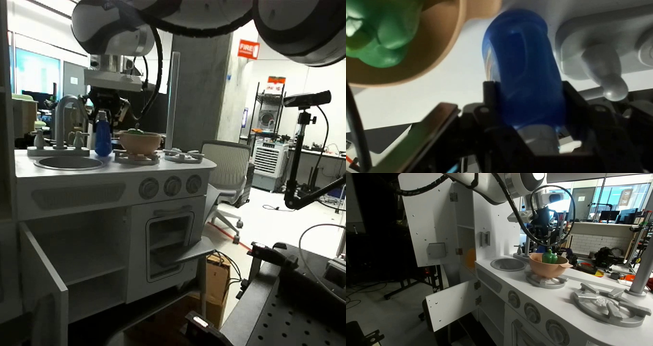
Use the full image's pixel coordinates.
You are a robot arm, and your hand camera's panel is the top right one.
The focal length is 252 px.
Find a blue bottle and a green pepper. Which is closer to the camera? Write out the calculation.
Blue bottle: pixel (522, 61), depth: about 15.4 cm
Green pepper: pixel (374, 13), depth: about 11.9 cm
Depths: 11.9 < 15.4
Answer: green pepper
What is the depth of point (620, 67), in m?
0.18
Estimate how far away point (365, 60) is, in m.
0.14
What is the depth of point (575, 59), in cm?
21.0
